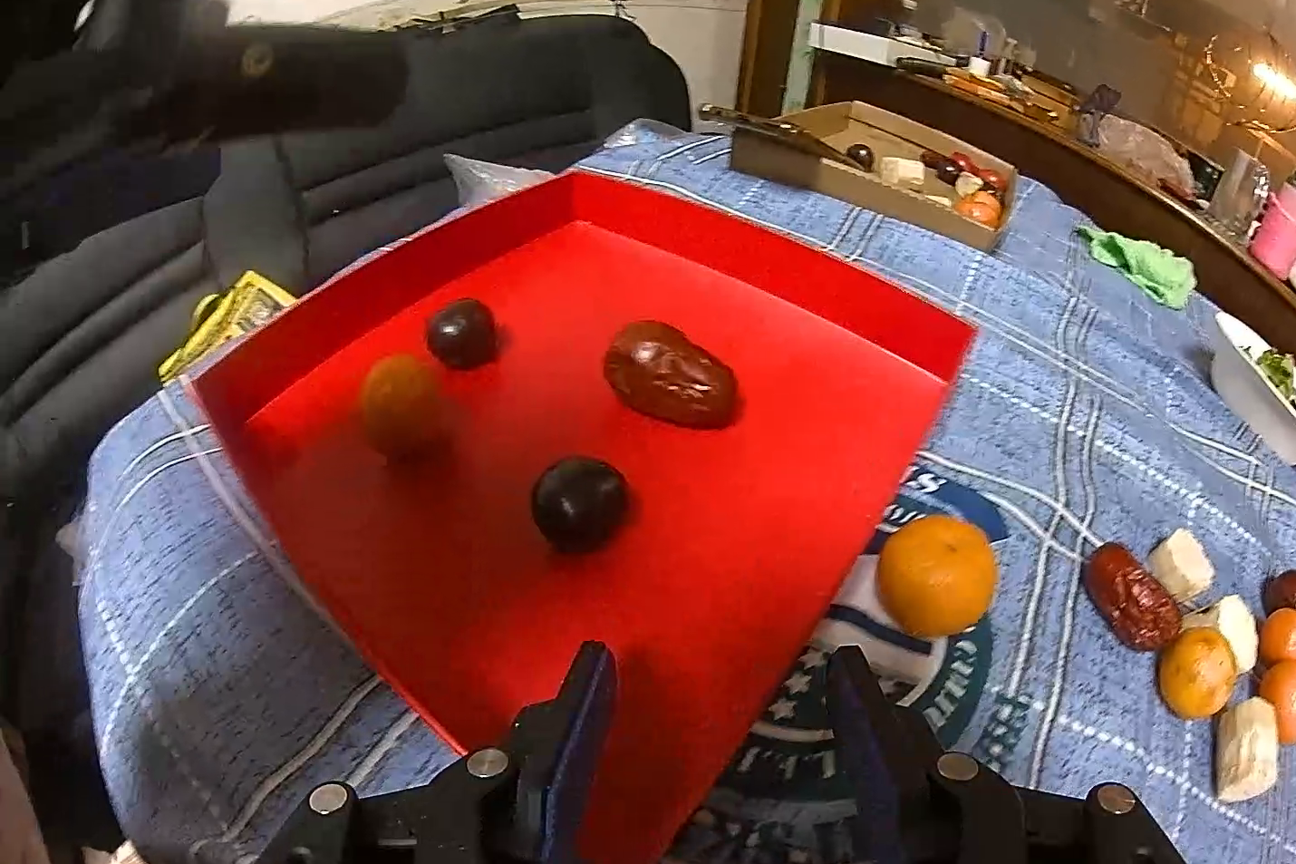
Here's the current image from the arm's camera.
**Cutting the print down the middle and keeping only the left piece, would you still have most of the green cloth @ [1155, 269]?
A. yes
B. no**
B

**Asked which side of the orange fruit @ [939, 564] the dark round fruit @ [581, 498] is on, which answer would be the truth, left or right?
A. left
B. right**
A

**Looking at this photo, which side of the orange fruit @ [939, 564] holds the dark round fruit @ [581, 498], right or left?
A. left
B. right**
A

